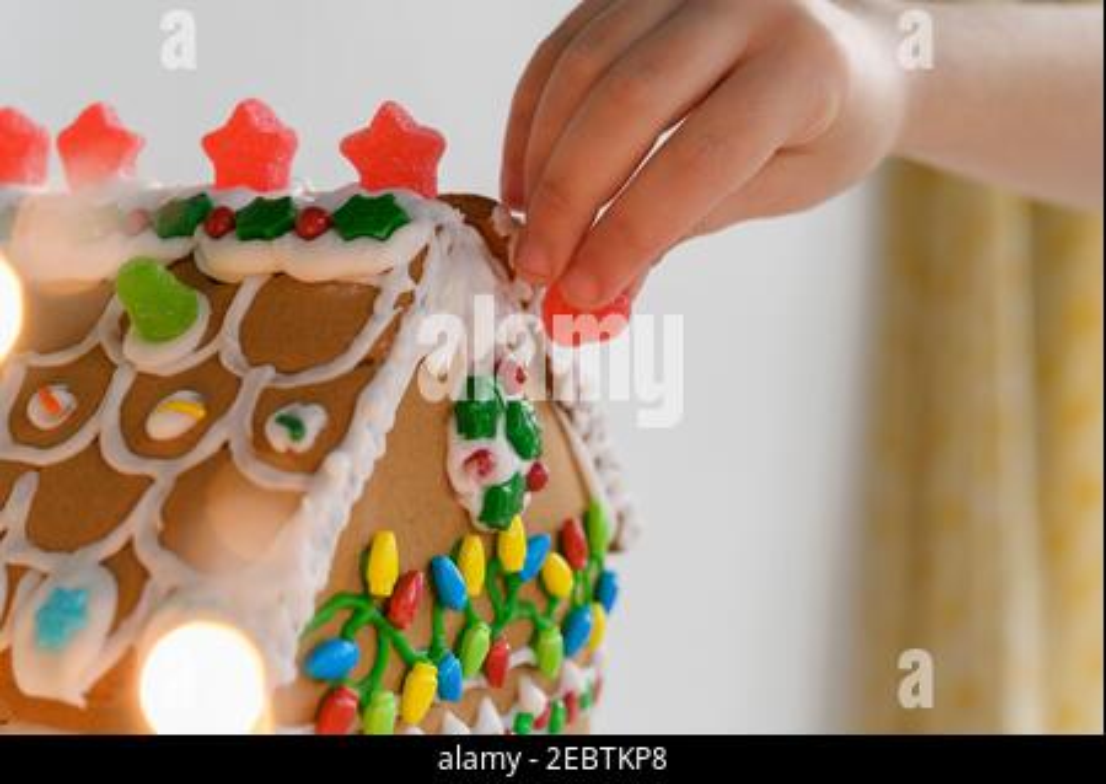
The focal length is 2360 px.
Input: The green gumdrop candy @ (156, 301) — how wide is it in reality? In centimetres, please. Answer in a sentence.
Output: The true width of the green gumdrop candy @ (156, 301) is 1.4 cm.
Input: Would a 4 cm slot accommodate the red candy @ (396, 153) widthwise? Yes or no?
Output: yes
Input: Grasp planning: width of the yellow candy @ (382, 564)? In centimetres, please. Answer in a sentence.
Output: The yellow candy @ (382, 564) is approximately 0.6 cm in width.
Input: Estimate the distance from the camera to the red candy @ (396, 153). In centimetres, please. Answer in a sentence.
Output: The distance from the camera to the red candy @ (396, 153) comes out to 55.2 cm.
